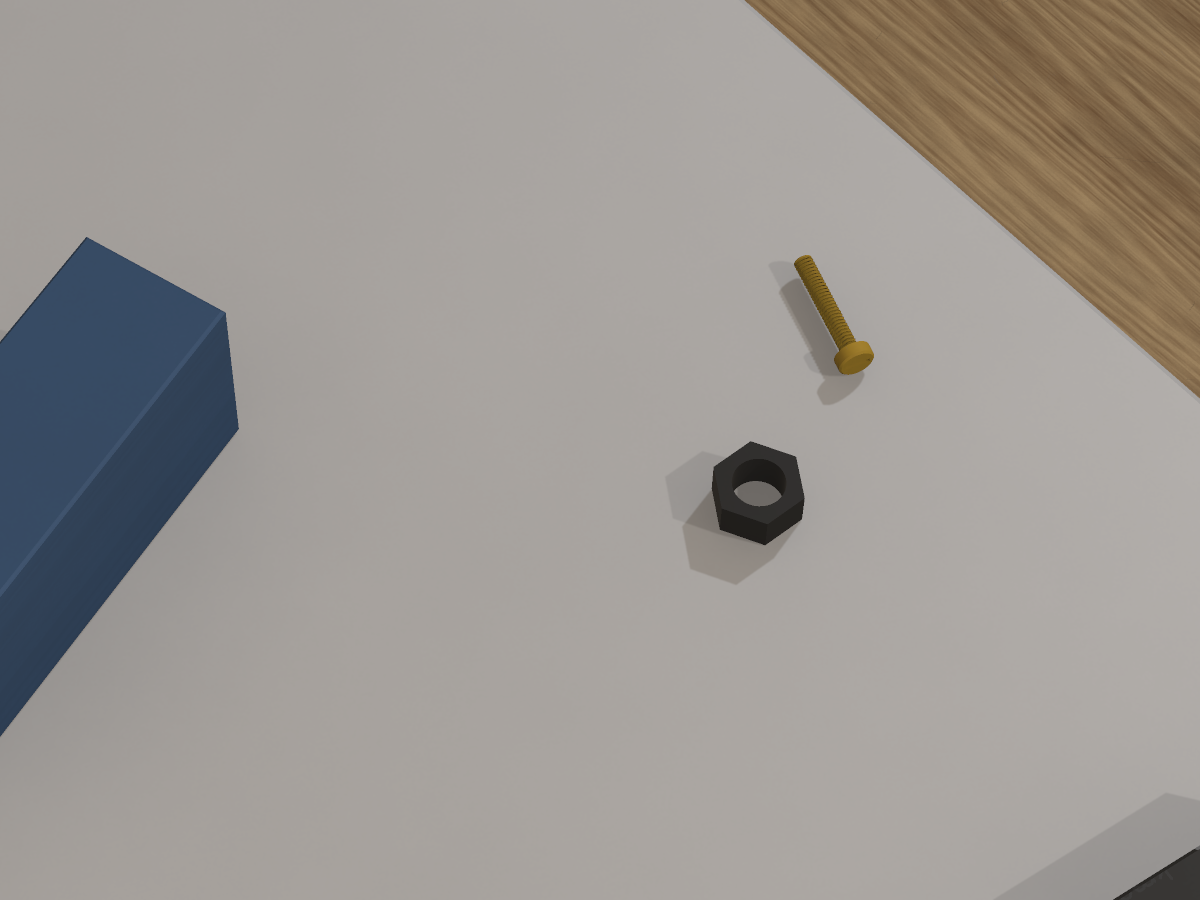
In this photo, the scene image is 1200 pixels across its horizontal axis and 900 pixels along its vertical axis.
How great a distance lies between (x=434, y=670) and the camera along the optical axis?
742 mm

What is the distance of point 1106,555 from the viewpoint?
75.8cm

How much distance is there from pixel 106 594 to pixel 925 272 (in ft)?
0.575

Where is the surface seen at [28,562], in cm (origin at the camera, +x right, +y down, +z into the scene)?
(-10.2, 2.0, 70.4)

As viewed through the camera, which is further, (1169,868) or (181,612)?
(181,612)

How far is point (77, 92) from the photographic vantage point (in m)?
0.808

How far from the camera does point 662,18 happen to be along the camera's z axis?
0.820 metres

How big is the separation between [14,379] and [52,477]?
0.022 metres

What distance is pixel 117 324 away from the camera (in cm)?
72.9

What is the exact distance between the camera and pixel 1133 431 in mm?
772

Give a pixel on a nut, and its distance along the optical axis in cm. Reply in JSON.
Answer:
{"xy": [762, 470], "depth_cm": 76.1}

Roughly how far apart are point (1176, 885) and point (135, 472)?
20.3 cm

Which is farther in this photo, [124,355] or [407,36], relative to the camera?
[407,36]

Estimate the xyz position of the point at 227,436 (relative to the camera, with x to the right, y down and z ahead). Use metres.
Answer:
(-0.072, -0.003, 0.764)

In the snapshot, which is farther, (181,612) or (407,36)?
(407,36)

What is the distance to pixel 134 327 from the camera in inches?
28.68

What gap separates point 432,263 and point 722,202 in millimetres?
60

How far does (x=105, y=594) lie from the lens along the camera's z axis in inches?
29.36
